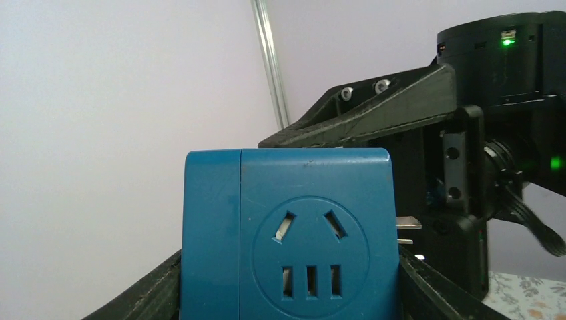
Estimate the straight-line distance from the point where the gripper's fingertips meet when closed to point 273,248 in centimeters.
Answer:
2.7

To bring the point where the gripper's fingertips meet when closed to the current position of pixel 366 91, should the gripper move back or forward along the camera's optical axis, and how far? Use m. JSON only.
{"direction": "forward", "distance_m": 0.044}

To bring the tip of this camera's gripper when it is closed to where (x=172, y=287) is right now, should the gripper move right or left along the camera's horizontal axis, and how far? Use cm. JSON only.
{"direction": "left", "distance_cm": 3.0}

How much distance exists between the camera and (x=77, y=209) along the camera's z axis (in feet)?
1.427

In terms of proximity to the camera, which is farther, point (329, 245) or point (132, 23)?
point (132, 23)

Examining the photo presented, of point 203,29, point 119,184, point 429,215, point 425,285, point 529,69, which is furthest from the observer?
point 203,29

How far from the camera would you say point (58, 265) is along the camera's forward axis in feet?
1.353

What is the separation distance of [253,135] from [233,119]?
0.075 m

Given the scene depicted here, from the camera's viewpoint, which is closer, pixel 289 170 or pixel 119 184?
pixel 289 170

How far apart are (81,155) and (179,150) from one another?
171mm

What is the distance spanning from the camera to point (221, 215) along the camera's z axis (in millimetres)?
73

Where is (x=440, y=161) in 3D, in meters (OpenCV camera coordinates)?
(0.079, 0.001, 0.146)

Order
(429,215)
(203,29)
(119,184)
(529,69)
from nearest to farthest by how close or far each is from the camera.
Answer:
1. (429,215)
2. (529,69)
3. (119,184)
4. (203,29)

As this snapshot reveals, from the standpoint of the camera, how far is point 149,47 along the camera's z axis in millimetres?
537

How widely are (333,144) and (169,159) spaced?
1.693ft

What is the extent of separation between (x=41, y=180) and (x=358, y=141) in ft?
1.552

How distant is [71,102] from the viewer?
0.434 meters

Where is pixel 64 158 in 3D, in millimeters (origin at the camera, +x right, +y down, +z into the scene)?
(-326, -1, 425)

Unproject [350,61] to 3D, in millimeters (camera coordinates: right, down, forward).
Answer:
(160, -239, 701)

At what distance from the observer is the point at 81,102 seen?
1.461 feet

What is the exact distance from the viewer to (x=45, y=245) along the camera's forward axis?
40.1cm

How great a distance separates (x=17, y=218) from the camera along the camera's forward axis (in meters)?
0.381

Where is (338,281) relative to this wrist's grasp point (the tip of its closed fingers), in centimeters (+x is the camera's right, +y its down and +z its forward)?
(1.2, -0.4, -2.2)

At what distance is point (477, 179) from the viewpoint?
0.443ft

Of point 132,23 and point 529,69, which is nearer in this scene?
point 529,69

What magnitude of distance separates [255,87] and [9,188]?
53.9cm

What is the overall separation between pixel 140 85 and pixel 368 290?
0.554 metres
